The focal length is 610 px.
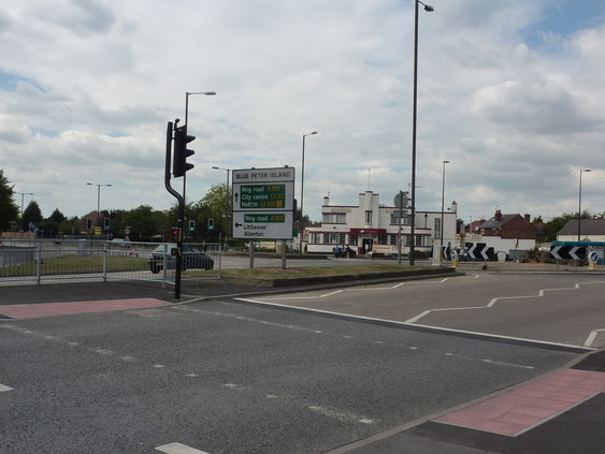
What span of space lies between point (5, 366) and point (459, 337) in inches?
294

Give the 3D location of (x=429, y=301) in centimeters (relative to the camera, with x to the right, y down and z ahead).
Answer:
(360, 211, 1724)

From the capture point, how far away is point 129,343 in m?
9.49

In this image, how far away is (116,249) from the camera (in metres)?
18.2

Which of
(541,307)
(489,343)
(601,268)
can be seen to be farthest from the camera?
(601,268)

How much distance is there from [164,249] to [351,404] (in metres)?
12.2

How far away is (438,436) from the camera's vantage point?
5.38 m

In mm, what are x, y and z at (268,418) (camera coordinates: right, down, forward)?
(-331, 1848, 5896)

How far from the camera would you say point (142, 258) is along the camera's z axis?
1822cm

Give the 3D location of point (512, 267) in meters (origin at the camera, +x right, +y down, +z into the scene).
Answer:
(13.57, 2.65, 39.16)

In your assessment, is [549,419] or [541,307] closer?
[549,419]

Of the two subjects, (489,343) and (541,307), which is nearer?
(489,343)

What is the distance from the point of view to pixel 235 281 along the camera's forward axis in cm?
1912

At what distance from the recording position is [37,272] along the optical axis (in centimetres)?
1664

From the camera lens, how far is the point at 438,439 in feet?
17.3

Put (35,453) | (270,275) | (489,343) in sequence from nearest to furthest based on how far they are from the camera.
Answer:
(35,453)
(489,343)
(270,275)

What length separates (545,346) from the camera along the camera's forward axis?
10.7m

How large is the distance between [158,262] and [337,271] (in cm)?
826

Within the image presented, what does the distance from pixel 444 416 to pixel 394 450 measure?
1189 mm

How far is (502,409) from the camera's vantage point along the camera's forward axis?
6.32 metres

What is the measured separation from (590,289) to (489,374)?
1668 cm

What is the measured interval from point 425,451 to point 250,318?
7.99 meters

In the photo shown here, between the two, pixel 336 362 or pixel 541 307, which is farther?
pixel 541 307
